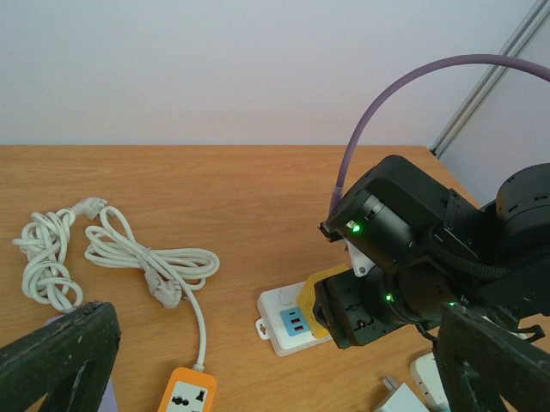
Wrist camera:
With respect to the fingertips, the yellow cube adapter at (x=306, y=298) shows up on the right side of the frame.
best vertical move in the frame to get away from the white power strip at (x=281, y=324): up
